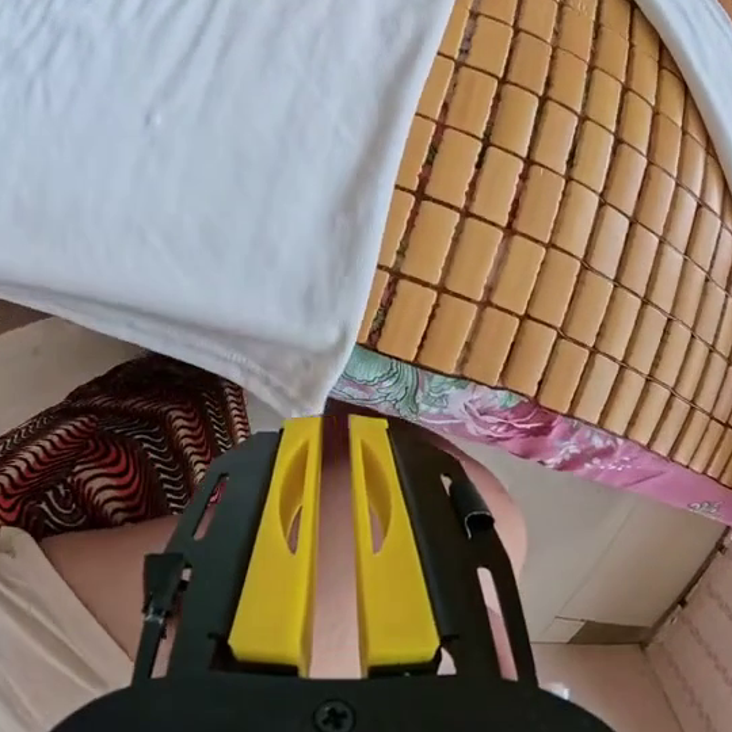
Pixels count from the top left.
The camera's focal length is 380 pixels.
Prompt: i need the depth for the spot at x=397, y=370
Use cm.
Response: That's 23.9 cm.

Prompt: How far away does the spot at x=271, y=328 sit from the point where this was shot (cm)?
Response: Around 18.4 cm.

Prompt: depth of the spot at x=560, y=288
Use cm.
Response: About 22.1 cm.

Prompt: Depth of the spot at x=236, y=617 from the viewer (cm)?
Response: Close to 5.5 cm.

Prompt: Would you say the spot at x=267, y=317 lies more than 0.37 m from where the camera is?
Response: No

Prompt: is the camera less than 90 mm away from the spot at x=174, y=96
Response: No

